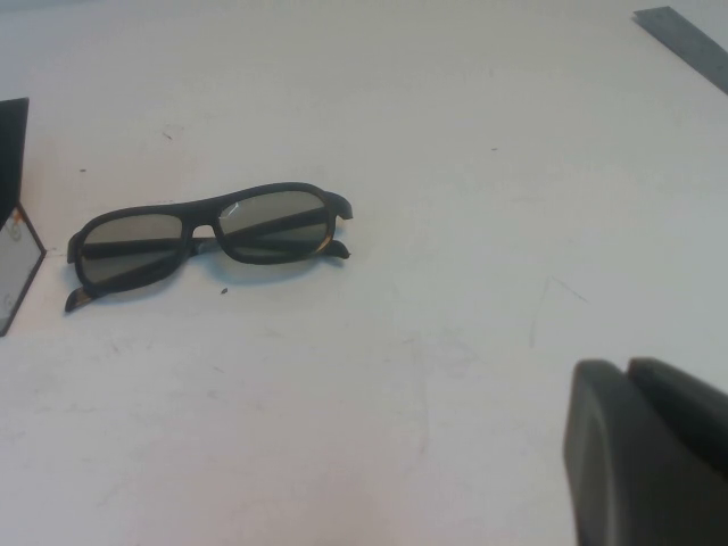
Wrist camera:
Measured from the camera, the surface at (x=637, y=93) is 45.5 cm away.
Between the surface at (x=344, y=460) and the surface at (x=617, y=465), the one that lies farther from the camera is the surface at (x=344, y=460).
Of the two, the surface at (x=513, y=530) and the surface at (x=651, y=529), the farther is the surface at (x=513, y=530).
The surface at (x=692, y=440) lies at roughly 9.1 cm from the camera.
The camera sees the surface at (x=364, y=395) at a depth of 29.3 cm.
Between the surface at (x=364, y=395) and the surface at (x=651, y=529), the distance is 23.5 cm.
